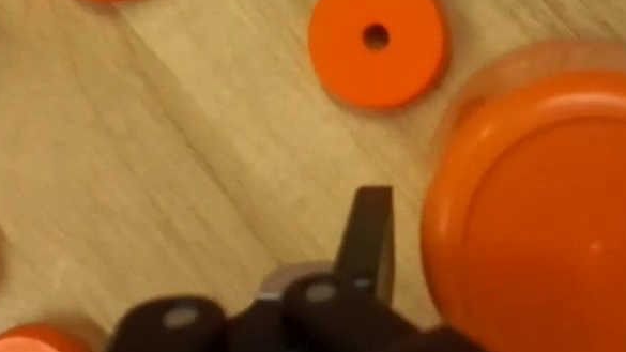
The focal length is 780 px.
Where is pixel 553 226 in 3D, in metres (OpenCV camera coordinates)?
(0.043, 0.009, 0.138)

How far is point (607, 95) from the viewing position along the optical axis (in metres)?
0.131

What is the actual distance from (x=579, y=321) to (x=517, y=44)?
0.086 metres

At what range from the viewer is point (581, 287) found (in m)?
0.138

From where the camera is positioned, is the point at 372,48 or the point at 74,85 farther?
the point at 74,85

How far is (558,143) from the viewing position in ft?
0.445

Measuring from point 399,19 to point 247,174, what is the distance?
6.2cm

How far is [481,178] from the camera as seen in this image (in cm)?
14.0

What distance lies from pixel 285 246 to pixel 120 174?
0.167 feet

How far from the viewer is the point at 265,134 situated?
0.727 ft

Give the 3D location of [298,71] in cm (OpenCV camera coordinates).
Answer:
(-0.4, -2.9, 21.6)

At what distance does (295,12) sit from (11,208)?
101 mm

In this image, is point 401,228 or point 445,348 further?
point 401,228

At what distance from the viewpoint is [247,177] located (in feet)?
0.738

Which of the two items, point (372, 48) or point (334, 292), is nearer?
point (334, 292)

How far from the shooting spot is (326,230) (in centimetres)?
22.2

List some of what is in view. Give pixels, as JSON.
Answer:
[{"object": "orange cup", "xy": [598, 248]}]

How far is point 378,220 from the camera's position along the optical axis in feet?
0.460
